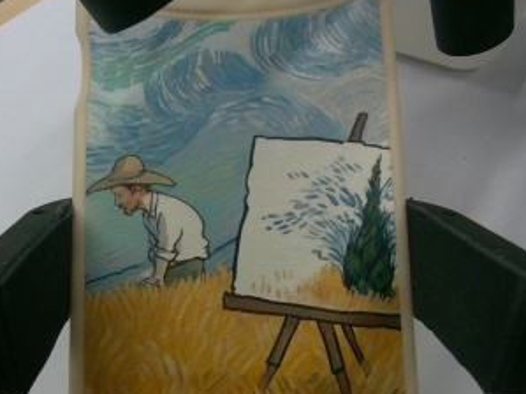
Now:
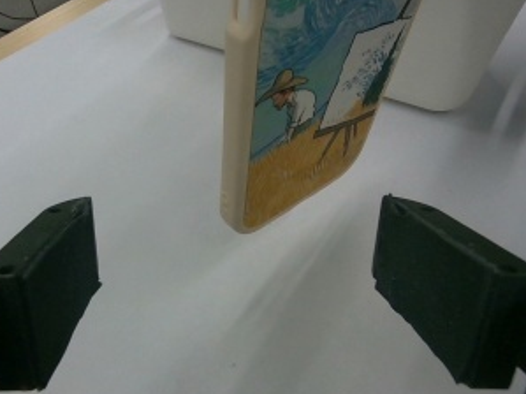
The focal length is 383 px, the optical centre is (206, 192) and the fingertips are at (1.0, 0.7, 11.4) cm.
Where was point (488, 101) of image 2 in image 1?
[520, 55]
